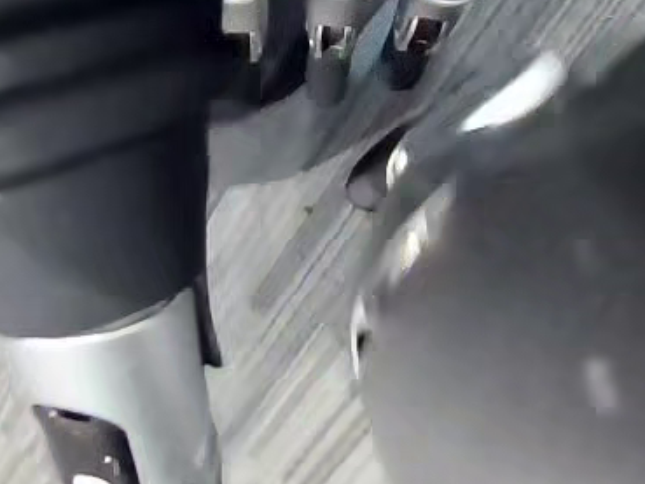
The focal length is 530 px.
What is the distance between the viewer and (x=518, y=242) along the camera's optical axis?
0.18 meters

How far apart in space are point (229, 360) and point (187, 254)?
23.73 inches

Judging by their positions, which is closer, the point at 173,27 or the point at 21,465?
the point at 173,27

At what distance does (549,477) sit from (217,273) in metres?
0.51

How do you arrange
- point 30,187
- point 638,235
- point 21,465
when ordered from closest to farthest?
point 30,187, point 638,235, point 21,465

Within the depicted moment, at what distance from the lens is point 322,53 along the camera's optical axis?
0.570ft

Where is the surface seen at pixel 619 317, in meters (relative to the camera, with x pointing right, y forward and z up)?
(0.076, 0.152, -0.019)

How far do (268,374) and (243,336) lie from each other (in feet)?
0.18

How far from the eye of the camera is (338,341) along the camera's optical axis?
23.91 inches

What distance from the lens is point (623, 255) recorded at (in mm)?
160

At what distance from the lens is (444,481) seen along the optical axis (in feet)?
0.57

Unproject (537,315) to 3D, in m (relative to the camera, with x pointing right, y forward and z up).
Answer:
(0.061, 0.166, -0.021)

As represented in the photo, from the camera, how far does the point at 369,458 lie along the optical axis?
2.059 feet

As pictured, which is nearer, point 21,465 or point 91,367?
point 91,367

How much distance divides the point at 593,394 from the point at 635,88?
8.3 centimetres

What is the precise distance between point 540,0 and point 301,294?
1.204 feet

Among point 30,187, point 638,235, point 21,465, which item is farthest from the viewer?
point 21,465

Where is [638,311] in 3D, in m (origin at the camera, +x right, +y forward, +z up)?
(0.080, 0.149, -0.018)

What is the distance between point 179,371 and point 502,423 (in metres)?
0.12

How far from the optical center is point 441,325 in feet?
0.61

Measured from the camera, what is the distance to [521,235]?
185mm

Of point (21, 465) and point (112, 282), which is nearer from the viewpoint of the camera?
point (112, 282)

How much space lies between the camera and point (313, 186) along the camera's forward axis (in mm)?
578
